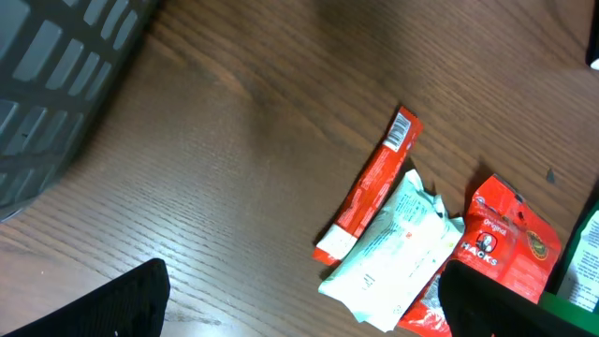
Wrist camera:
side offset from the gripper to the red snack pouch located at <369, 192> (centimeters; positive means right) = 6.0
forward end effector travel left to the red snack pouch located at <369, 192> (centimeters) = 16.2
